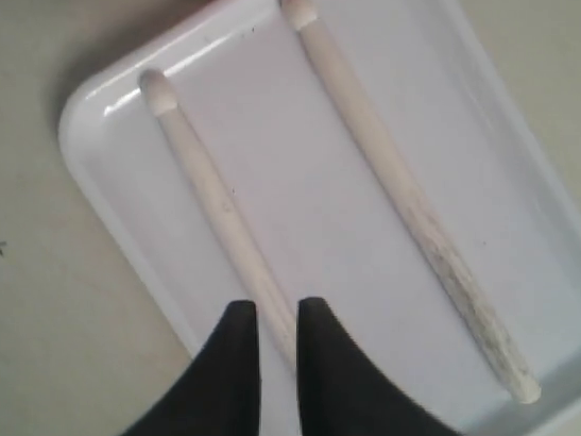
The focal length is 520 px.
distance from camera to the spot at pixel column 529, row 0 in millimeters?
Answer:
273 mm
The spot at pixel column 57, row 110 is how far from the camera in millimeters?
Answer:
243 mm
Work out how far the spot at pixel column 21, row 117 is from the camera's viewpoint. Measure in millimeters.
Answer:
242 mm
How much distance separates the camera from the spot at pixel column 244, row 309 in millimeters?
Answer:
110 mm
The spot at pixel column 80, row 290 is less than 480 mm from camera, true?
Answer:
Yes
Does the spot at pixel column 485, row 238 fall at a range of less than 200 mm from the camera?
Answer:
No
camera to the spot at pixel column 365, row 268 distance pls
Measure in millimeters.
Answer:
267 mm
